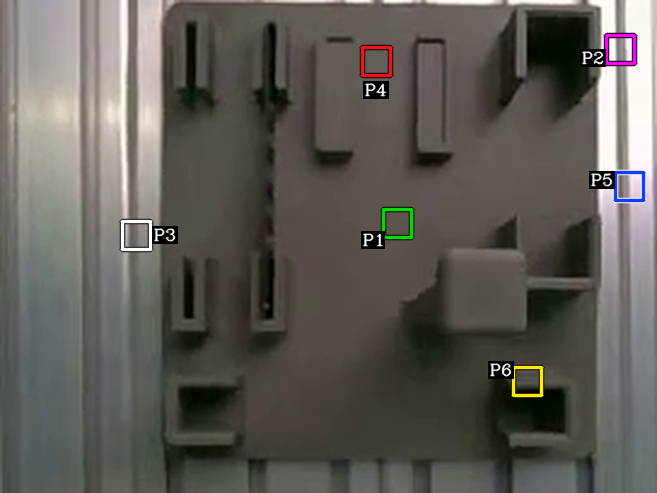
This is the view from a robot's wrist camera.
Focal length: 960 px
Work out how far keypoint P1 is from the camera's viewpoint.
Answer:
~45.5 cm
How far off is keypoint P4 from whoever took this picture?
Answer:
~46.3 cm
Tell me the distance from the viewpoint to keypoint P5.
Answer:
~46.8 cm
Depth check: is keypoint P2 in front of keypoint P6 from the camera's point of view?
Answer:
no
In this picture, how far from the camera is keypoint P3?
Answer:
~46.4 cm
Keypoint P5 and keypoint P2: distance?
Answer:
~6.7 cm
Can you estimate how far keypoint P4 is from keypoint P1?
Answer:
~7.7 cm
